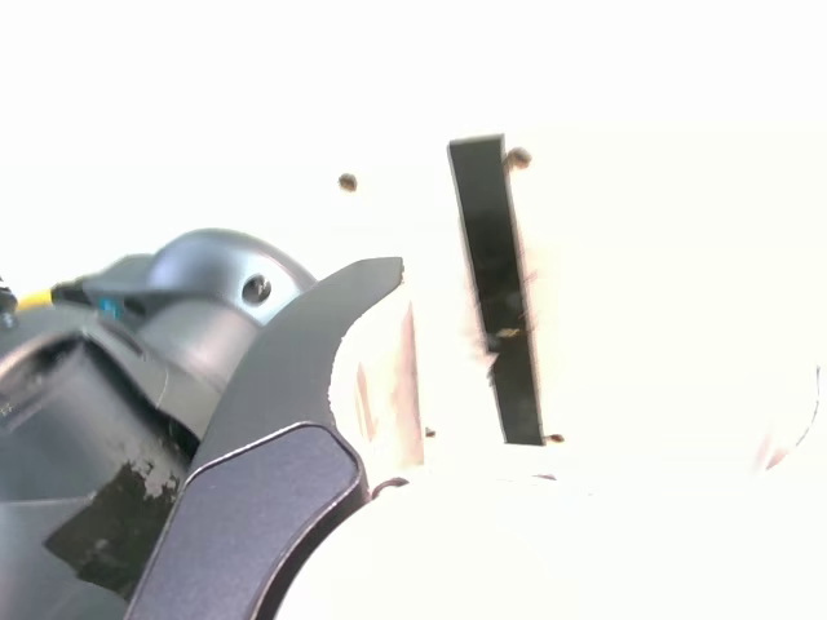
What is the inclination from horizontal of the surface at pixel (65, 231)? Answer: 0 deg
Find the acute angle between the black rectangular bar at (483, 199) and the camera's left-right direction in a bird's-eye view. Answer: 76 deg
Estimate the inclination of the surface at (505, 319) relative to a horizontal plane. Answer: 0 deg
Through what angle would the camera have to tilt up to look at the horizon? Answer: 51 deg
